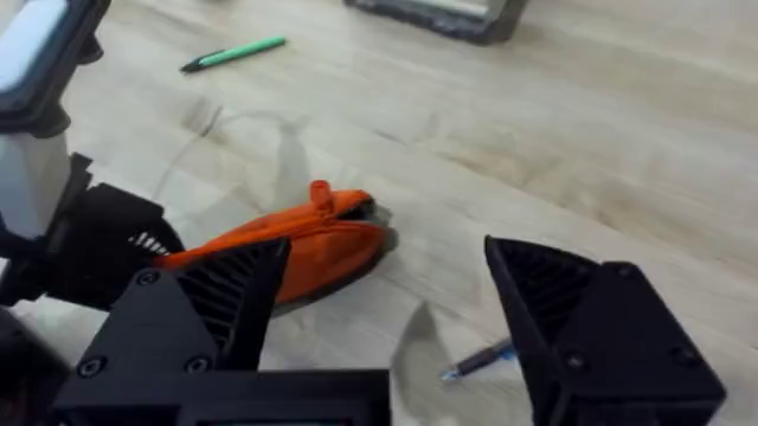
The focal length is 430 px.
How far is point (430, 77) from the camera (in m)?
0.474
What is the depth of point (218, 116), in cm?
52.5
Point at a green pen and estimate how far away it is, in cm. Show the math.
Pixel: (232, 53)
Endpoints: (180, 69), (284, 38)
Apparent size = √((284 - 180)² + (69 - 38)²) = 109 px
Actual size ≈ 14.3 cm
Depth = focal length · actual size / apparent size = 430 · 14.3 / 109 = 56.4 cm
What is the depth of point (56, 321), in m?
0.487
